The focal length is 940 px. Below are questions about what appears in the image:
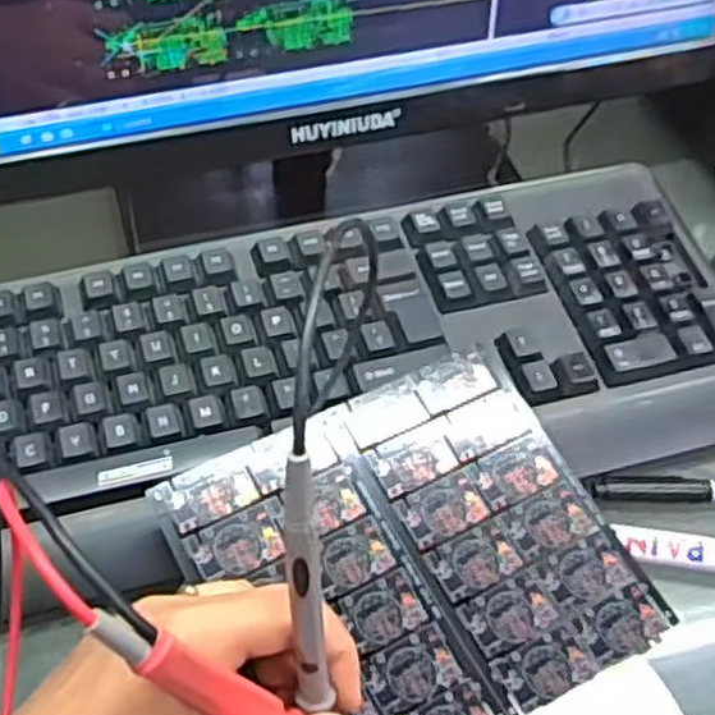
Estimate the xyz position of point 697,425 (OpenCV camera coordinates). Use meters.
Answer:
(0.159, 0.032, 0.464)

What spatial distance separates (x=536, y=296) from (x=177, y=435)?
188 mm

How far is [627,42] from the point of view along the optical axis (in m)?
0.509

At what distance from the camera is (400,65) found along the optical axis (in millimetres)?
473

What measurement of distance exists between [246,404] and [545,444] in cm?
13.2

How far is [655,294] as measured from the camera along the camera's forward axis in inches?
18.70

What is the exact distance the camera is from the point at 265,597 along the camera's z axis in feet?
0.990

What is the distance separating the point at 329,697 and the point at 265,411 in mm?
138

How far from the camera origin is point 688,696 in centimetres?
38.3

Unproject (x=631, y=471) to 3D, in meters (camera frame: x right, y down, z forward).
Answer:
(0.124, 0.053, 0.450)

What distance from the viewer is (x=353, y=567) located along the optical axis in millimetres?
377

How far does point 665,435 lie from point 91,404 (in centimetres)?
26.5

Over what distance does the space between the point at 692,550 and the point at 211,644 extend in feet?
0.737

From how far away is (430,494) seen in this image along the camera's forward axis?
0.400m

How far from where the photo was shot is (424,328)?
0.451 metres

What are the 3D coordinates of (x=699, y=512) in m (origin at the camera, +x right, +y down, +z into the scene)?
(0.151, 0.070, 0.440)

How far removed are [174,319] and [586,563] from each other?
21.0cm

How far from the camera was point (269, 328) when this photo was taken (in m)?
0.438
